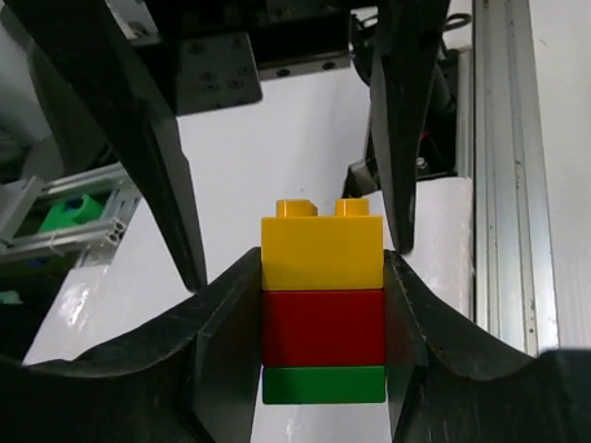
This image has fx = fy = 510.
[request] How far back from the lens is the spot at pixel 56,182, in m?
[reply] 0.913 meters
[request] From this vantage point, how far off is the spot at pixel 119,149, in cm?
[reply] 17.0 centimeters
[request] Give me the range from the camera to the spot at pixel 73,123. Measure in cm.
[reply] 191.2 centimeters
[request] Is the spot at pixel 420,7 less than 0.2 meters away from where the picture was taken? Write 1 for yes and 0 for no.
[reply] 1
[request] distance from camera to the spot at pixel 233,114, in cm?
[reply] 79.6 centimeters
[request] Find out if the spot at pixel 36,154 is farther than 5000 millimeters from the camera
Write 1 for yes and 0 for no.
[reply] 0
